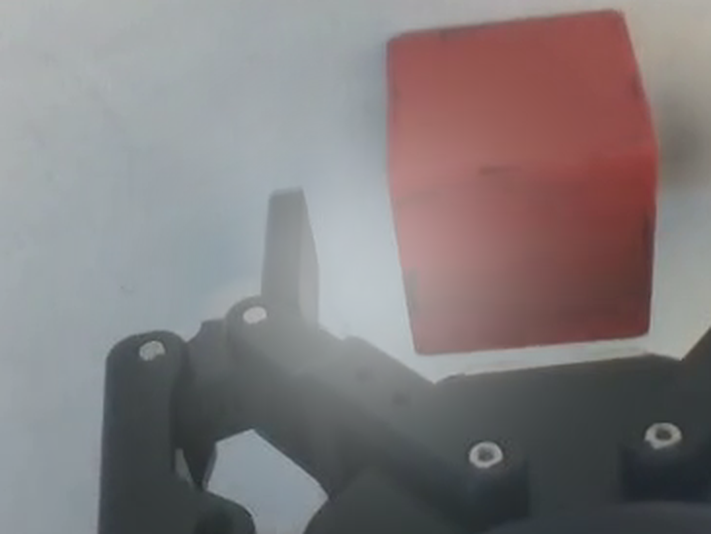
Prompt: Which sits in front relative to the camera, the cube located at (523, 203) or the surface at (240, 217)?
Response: The cube located at (523, 203)

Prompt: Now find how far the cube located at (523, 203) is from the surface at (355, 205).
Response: About 8 cm

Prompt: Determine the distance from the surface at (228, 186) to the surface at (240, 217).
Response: About 1 cm

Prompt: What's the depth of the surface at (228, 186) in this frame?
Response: About 28 cm

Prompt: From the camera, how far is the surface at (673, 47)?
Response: About 25 cm

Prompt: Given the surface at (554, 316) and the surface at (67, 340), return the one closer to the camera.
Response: The surface at (554, 316)

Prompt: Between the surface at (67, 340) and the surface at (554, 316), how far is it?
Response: About 14 cm

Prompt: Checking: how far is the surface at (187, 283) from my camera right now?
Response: About 30 cm

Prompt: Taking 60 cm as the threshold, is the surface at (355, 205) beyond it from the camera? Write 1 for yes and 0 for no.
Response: 0

